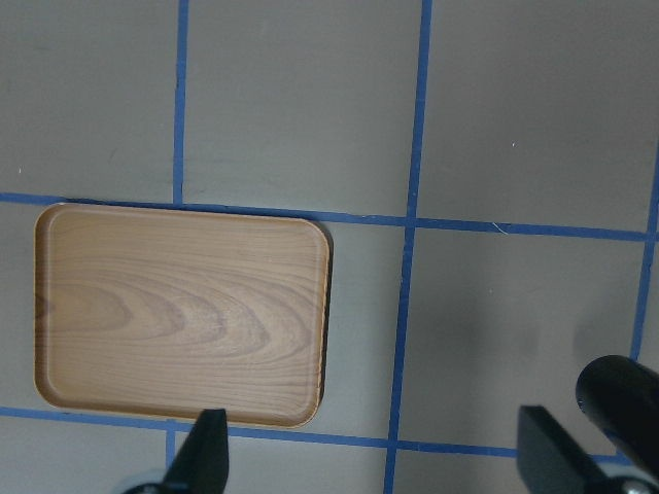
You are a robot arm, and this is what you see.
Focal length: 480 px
For a 0.7 m opening, is the tray narrow enough? Write 1 for yes and 0 for no.

1

Depth of the tray from the viewer?

0.510 m

